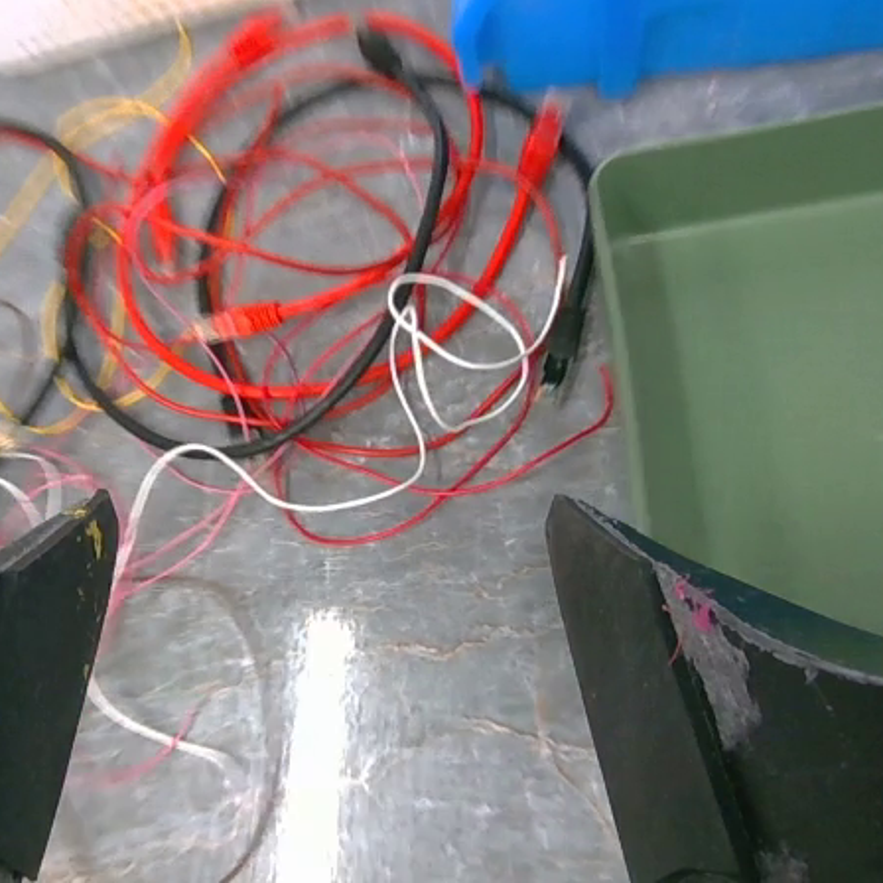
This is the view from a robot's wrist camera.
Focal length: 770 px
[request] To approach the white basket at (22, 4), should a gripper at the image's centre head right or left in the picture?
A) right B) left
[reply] B
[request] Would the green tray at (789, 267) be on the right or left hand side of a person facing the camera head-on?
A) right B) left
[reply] B
